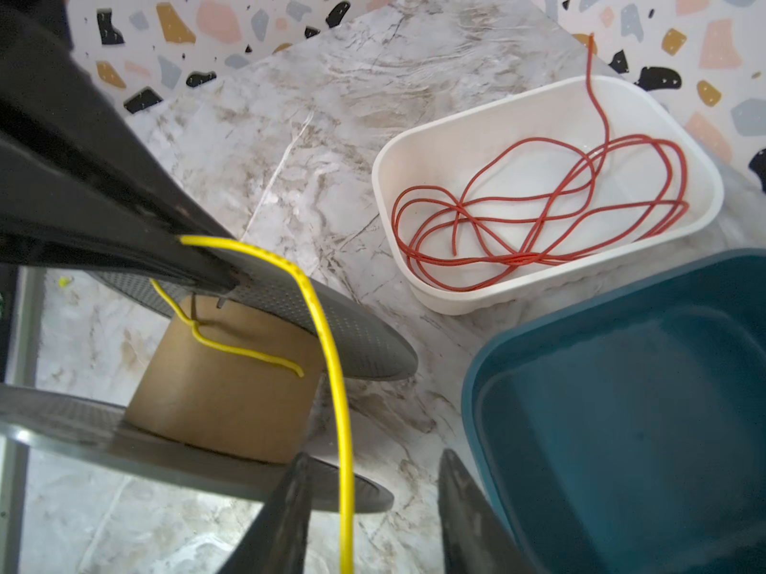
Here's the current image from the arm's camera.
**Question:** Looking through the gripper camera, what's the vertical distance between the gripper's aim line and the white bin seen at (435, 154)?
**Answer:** up by 52 mm

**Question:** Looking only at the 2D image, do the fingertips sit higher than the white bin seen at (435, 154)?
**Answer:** no

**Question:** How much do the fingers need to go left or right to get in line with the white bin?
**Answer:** right by 62 mm

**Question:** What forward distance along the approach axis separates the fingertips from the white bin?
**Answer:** about 271 mm

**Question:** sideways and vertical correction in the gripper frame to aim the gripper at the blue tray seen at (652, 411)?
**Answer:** right by 202 mm, then down by 94 mm

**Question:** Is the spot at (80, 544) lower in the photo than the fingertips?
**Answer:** yes

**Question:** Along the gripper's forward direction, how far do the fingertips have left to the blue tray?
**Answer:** about 105 mm

